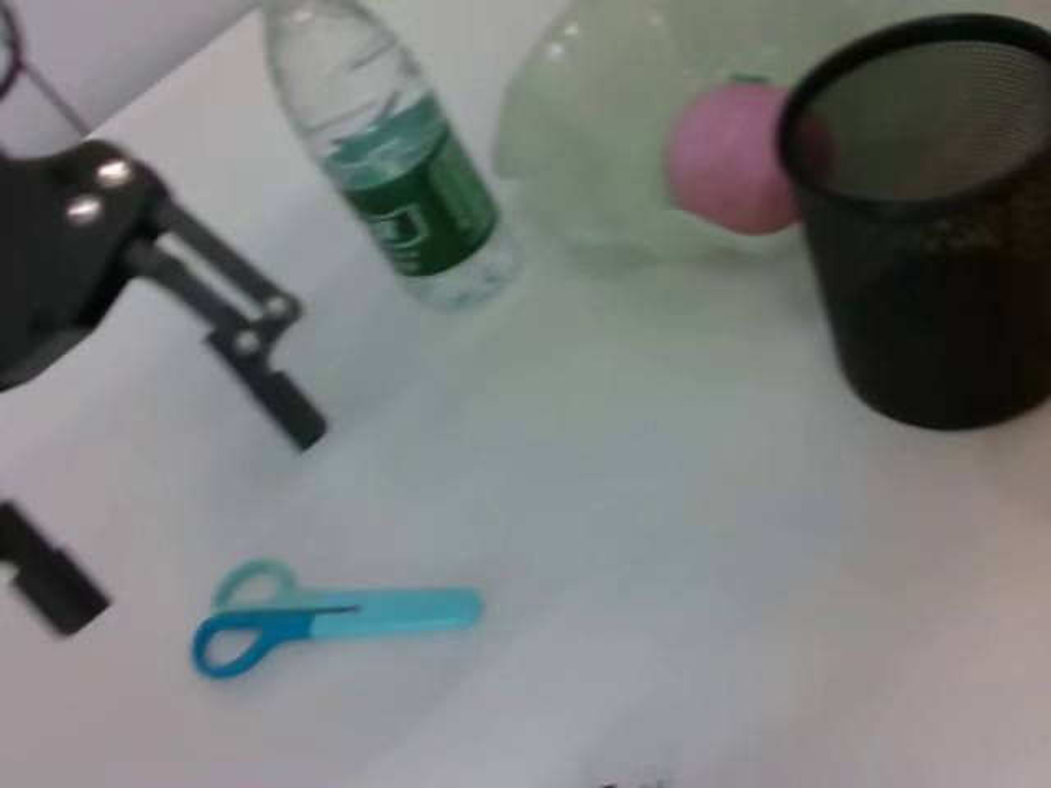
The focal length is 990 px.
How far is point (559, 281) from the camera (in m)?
0.460
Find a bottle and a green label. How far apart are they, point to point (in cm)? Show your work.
Bottle: pixel (363, 107), depth ≈ 39.3 cm
Green label: pixel (429, 217), depth ≈ 42.6 cm
Difference across the image ≈ 4.3 cm
Depth difference = 42.6 - 39.3 = 3.3 cm
Distance = √(difference across the image² + depth difference²) = √(4.3² + 3.3²) = 5.4 cm
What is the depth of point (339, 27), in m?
0.382
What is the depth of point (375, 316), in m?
0.496
